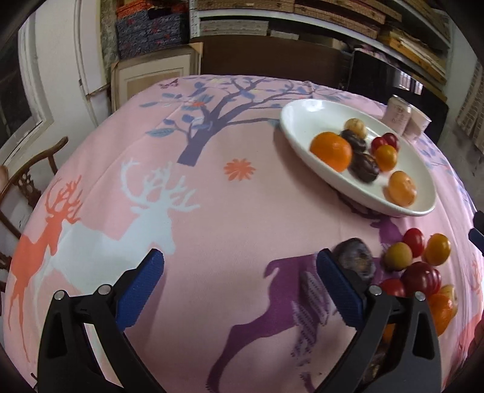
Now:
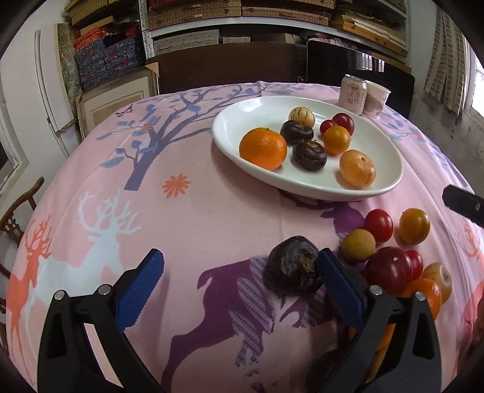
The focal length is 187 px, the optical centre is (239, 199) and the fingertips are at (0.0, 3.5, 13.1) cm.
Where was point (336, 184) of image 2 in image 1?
[383, 199]
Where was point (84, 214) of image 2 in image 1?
[128, 181]
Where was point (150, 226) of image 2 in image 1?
[210, 207]
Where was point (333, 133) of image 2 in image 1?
[385, 151]
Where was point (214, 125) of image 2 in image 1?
[282, 118]
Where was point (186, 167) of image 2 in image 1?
[248, 152]
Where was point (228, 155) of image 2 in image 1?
[298, 151]
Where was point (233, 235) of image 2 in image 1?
[299, 229]
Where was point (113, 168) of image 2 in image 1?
[162, 138]
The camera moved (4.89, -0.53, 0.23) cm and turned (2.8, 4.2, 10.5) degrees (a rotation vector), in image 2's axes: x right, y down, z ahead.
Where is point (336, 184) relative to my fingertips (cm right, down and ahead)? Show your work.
In image 1: (383, 199)
Lens distortion: too large to triangulate
Depth by eye: about 17.6 cm
Right of the camera: about 10.2 cm
Down from the camera: about -1.5 cm
From the fingertips = (right, down, depth) - fingertips = (10.2, -1.5, 17.6) - (0.0, 3.5, 13.1) = (10.2, -5.0, 4.5) cm
Between the fingers? no
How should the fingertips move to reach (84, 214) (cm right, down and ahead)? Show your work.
In image 1: (128, 181)
Lens distortion: too large to triangulate
Depth by eye: about 16.2 cm
Right of the camera: about -18.1 cm
Down from the camera: about 1.7 cm
From the fingertips = (right, down, depth) - fingertips = (-18.1, 1.7, 16.2) - (0.0, 3.5, 13.1) = (-18.1, -1.8, 3.1) cm
Between the fingers? no
